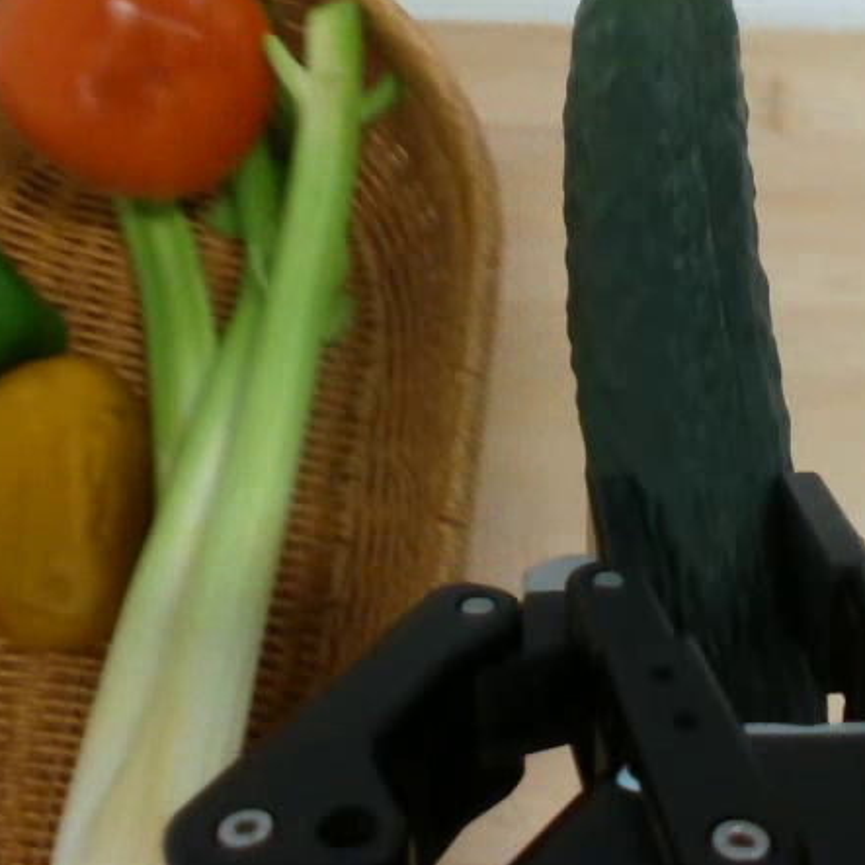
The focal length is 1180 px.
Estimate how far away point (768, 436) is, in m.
0.19
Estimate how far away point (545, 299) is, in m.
0.43
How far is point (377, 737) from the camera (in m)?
0.12
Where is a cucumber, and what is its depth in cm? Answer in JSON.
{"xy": [684, 418], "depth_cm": 18.5}
